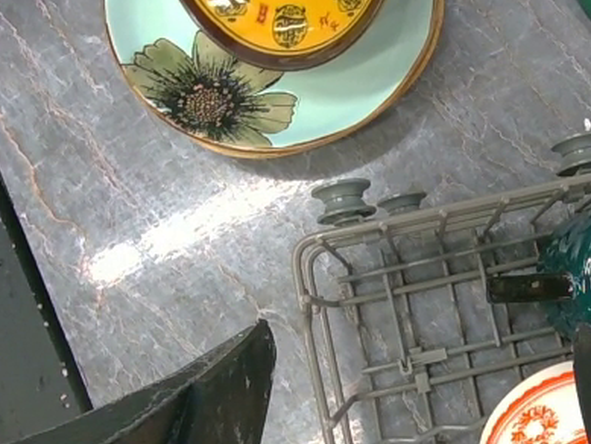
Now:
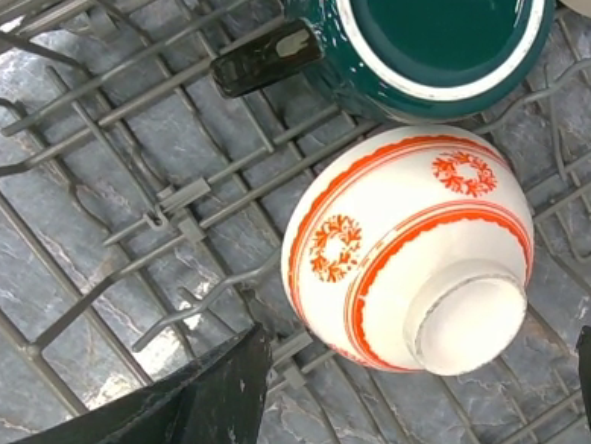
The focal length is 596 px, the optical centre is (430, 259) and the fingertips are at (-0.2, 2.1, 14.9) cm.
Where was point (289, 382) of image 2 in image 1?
out of view
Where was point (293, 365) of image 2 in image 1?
out of view
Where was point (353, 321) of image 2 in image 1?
out of view
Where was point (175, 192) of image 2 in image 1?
[422, 352]
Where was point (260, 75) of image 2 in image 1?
[522, 296]
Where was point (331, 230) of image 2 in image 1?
[535, 415]
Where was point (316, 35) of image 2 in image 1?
[573, 284]
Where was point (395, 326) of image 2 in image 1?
out of view
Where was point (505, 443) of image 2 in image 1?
out of view
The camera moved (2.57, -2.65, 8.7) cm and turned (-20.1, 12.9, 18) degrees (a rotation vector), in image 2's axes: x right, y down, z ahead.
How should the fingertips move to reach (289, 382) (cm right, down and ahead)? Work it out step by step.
Match in image 1: out of view, so can't triangulate
Estimated depth ≈ 28.7 cm
Right of the camera = (x - centre x) * depth / focal length = (289 - 430) * 28.7 / 596 = -6.8 cm
Down from the camera = (y - centre y) * depth / focal length = (382 - 259) * 28.7 / 596 = 5.9 cm
From the fingertips = (right, down, depth) - fingertips = (-6.8, 5.9, 28.7) - (-0.2, 2.1, 14.9) = (-6.6, 3.8, 13.8) cm
Between the fingers? no
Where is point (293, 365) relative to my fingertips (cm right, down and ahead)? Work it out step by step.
Match in image 1: out of view, so can't triangulate
Estimated depth ≈ 28.3 cm
Right of the camera = (x - centre x) * depth / focal length = (293 - 430) * 28.3 / 596 = -6.5 cm
Down from the camera = (y - centre y) * depth / focal length = (365 - 259) * 28.3 / 596 = 5.0 cm
From the fingertips = (right, down, depth) - fingertips = (-6.5, 5.0, 28.3) - (-0.2, 2.1, 14.9) = (-6.3, 2.9, 13.4) cm
Between the fingers? no
